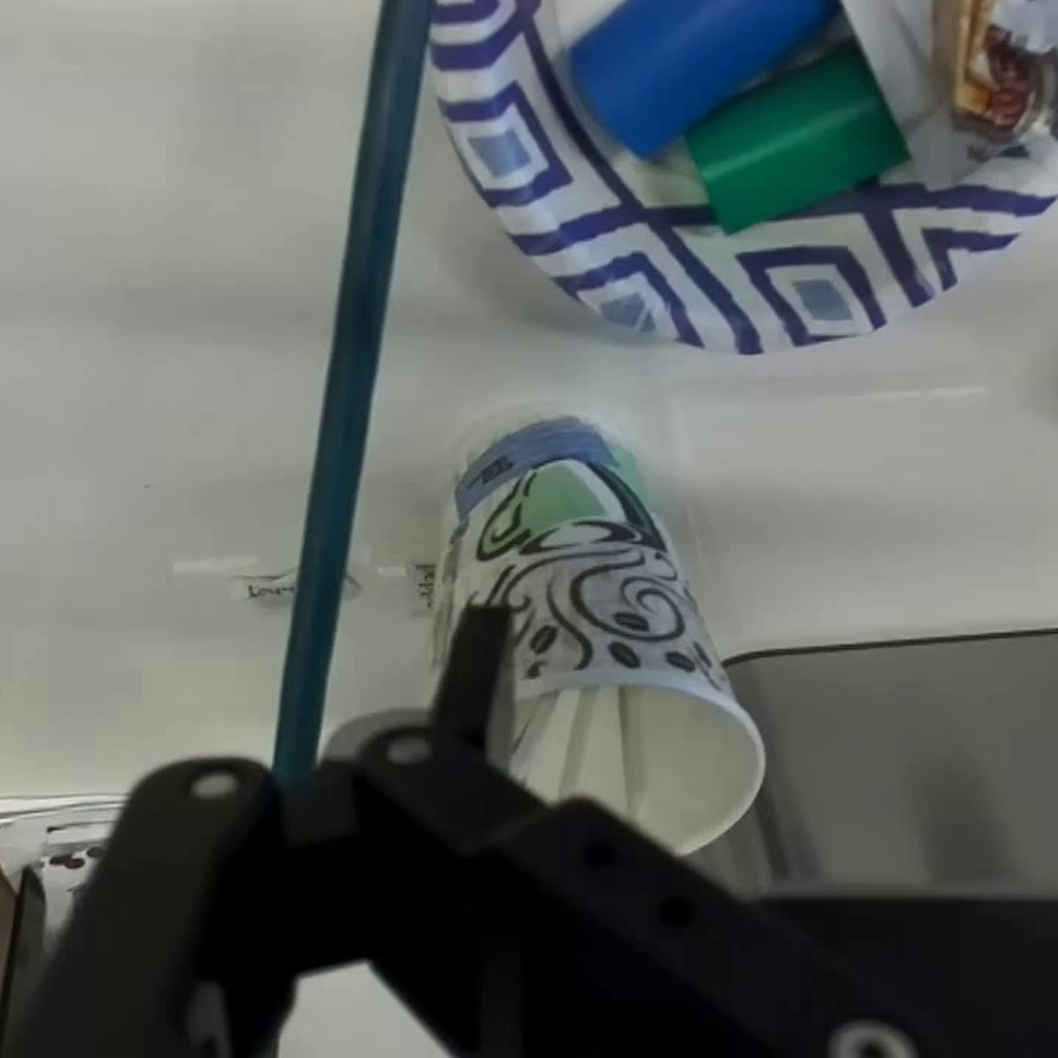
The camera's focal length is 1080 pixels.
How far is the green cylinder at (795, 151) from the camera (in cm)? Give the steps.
Actual size: about 3.0 cm
Edges: (761, 84), (822, 203)
Size in the image = sqrt((822 - 761)^2 + (203 - 84)^2) = 134 px
Depth = focal length * actual size / size in the image = 1080 * 3.0 / 134 = 24.2 cm
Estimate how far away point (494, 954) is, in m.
0.10
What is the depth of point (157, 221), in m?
0.26
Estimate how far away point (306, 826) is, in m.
0.11
